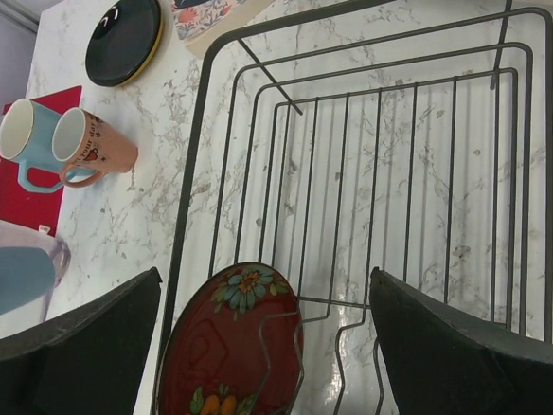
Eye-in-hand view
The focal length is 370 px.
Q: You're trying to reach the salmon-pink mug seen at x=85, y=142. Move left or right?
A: left
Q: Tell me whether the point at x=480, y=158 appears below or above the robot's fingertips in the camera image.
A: Above.
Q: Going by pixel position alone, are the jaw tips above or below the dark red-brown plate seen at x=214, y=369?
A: Above.
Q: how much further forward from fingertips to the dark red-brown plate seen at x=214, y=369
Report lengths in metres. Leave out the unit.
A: 0.011
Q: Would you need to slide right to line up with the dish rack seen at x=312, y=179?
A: Yes.
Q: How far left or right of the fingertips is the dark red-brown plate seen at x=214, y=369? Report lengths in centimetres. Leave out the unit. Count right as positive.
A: -3.5
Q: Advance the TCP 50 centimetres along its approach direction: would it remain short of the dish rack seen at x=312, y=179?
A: No.
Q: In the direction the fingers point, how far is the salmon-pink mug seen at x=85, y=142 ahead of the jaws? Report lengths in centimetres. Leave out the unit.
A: 27.7
